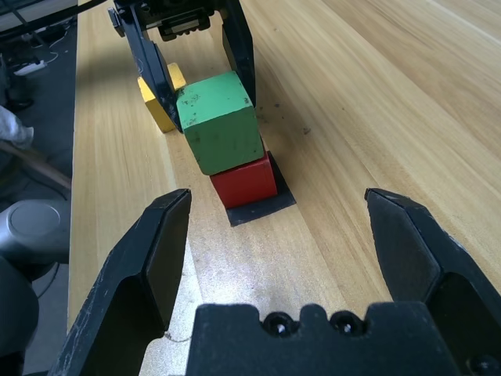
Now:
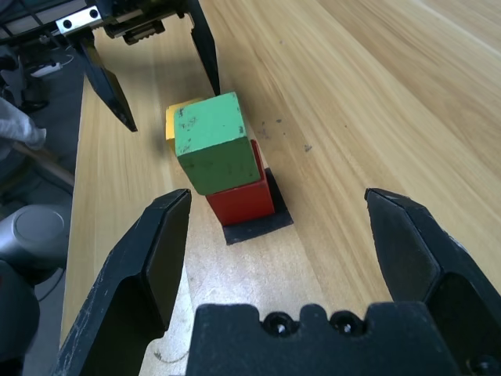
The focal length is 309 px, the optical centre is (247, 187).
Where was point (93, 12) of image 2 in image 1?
moved
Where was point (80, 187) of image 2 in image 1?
[78, 177]
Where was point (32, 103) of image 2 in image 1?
[17, 102]
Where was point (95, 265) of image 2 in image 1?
[99, 252]
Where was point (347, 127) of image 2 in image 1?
[345, 109]
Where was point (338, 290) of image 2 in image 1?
[343, 264]
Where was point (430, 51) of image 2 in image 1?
[422, 34]
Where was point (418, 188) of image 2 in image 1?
[416, 165]
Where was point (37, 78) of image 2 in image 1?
[21, 77]
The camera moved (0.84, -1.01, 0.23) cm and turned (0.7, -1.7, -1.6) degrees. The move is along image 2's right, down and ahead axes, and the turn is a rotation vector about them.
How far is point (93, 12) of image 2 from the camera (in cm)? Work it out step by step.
Match in image 1: it moved, so can't triangulate
Depth by eye ≈ 23.0 cm
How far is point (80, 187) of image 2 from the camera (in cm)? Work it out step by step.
Match in image 1: (78, 177)
Lens distortion: small
Without the rotation = (78, 177) rotated by (-0.7, 1.7, 1.6) degrees = (90, 176)
Parallax in y = 176 − 187 = -11 px
Pixels from centre = 176 − 187 = -11 px
Depth = (focal length × move down − pixels from centre × move ahead) ÷ parallax = (309 × (-1.01) − (-11) × 0.23) ÷ (-11) = (-312.09 − (-2.53)) ÷ (-11) = -309.56 ÷ (-11) = 28.1 cm
